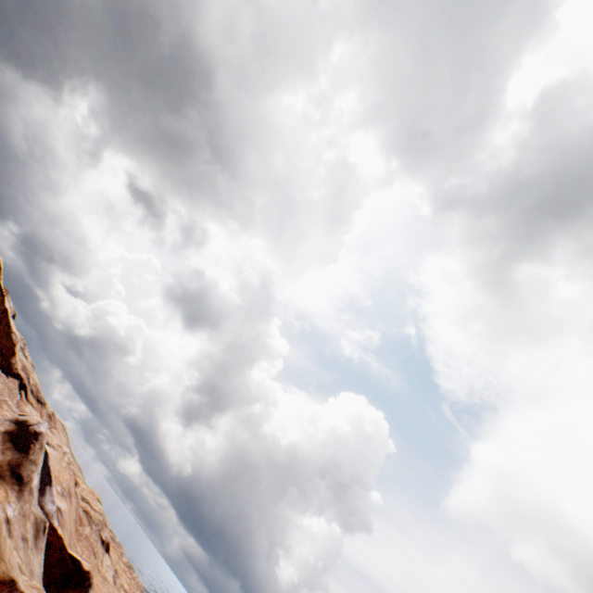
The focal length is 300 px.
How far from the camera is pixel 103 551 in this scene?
32.9m

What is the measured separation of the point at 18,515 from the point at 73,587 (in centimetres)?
1074

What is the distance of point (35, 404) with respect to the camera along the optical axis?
45469mm

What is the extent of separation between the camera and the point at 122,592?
33469 millimetres

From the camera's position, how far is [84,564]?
75.4 ft

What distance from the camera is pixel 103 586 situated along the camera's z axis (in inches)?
1123

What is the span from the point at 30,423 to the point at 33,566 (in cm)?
823

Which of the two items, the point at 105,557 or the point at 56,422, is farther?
the point at 56,422

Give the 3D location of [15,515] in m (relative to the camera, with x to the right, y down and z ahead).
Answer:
(-15.71, 12.24, 16.56)

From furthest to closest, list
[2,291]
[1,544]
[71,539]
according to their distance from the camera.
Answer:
[2,291]
[71,539]
[1,544]

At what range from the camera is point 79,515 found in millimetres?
31078

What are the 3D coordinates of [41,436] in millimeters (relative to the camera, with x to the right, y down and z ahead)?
(-17770, 9772, 20641)

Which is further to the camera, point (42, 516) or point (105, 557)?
point (105, 557)

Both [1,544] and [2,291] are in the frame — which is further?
[2,291]

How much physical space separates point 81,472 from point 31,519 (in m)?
46.2

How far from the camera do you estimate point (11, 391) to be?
89.2 ft

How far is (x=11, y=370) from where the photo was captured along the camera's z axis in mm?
41750

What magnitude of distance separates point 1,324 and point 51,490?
27.5 meters

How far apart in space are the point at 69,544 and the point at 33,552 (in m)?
12.3

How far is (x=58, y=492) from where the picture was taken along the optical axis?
25781 millimetres

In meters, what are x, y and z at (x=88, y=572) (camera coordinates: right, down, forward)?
(-16.08, 21.31, 22.92)

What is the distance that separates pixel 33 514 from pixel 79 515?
16925 mm

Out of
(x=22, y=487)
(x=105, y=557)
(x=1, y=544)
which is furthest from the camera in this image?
(x=105, y=557)
